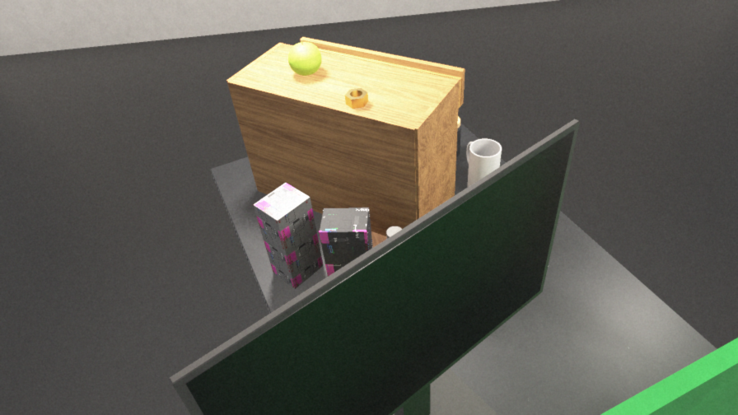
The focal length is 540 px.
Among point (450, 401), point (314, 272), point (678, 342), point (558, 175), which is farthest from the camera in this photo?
point (314, 272)

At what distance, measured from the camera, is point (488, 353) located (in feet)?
3.194

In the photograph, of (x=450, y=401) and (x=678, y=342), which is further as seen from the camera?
(x=678, y=342)

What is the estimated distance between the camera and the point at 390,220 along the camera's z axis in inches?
45.91

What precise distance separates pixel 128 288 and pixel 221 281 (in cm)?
39.2

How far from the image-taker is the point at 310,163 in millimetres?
1184

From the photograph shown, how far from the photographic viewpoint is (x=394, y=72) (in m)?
1.131

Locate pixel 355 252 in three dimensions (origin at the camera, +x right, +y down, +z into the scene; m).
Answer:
(-0.026, 0.085, 1.030)

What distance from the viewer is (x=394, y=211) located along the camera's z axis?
1.140 m

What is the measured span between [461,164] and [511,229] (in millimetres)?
684

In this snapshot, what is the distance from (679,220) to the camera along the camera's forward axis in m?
2.342

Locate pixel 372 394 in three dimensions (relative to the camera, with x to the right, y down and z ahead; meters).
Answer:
(0.005, 0.240, 0.696)

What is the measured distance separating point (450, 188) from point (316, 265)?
1.180 feet

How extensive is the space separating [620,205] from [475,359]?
1765 mm

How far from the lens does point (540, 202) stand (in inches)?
28.63

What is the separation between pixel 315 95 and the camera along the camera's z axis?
1083 millimetres

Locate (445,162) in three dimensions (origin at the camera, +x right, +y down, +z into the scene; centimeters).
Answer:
(16.3, -9.6, 116.1)

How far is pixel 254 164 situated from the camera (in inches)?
50.89

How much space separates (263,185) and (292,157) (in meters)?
0.166

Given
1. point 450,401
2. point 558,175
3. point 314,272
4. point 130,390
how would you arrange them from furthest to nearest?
point 130,390 → point 314,272 → point 450,401 → point 558,175

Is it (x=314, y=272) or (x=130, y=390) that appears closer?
(x=314, y=272)

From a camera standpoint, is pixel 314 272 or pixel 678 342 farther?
pixel 314 272

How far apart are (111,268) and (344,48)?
1680 mm
